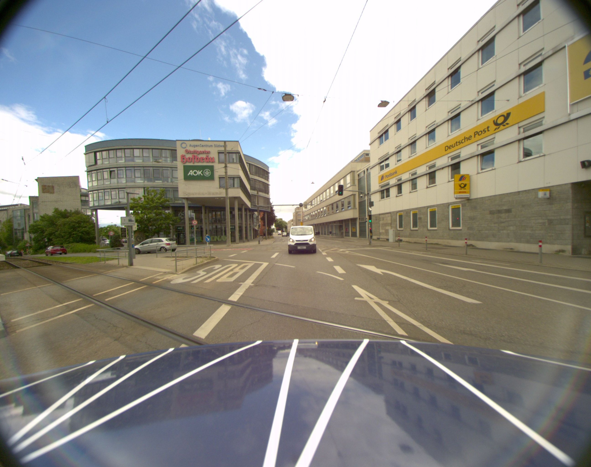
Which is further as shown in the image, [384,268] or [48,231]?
[48,231]

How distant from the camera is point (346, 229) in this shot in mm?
41701

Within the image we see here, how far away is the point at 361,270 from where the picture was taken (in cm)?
822

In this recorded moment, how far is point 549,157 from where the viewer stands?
34.0 feet

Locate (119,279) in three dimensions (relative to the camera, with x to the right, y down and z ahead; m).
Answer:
(-7.47, 1.82, 8.74)

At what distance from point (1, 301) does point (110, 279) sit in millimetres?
2854

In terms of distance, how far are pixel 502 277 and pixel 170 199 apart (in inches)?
1644

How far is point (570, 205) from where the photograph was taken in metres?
9.72

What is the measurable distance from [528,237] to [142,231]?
3833cm

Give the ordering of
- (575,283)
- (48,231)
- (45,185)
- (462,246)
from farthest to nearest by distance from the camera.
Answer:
(45,185) → (48,231) → (462,246) → (575,283)

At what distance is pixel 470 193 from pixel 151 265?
21373mm

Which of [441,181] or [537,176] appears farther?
[441,181]

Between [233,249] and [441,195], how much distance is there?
2060 centimetres

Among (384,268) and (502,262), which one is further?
(502,262)

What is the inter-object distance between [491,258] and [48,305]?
17254 mm

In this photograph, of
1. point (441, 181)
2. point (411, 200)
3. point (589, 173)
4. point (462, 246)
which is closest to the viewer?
point (589, 173)

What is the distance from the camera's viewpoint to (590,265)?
8.00 metres

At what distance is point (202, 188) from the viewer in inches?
1126

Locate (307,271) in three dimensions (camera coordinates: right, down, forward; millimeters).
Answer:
(444, 1445, 8389)

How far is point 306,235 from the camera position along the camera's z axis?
49.9 feet

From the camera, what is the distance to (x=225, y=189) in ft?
94.8

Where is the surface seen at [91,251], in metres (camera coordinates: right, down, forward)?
(-30.38, 2.27, 30.70)

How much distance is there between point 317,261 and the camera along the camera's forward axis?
431 inches
